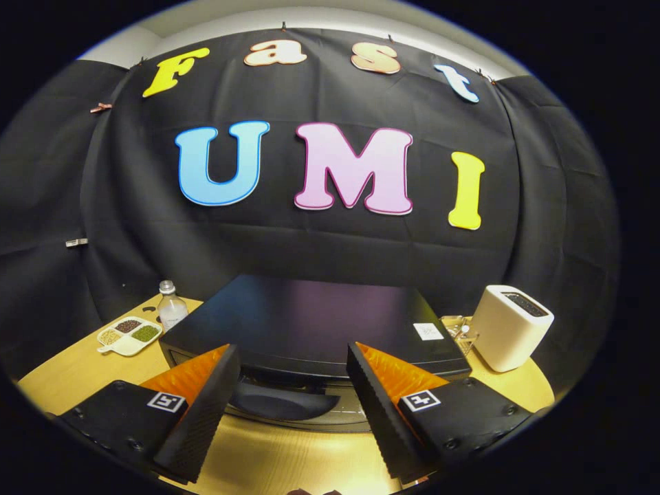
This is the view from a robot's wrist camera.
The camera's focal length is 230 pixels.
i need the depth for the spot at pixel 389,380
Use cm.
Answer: 9.2 centimetres
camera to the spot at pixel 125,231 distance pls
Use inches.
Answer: 22.7 inches
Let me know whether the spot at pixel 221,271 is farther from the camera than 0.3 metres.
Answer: yes
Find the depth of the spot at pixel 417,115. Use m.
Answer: 0.607 metres
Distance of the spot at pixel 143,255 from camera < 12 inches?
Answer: no
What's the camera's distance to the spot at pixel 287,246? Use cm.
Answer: 67.2 centimetres
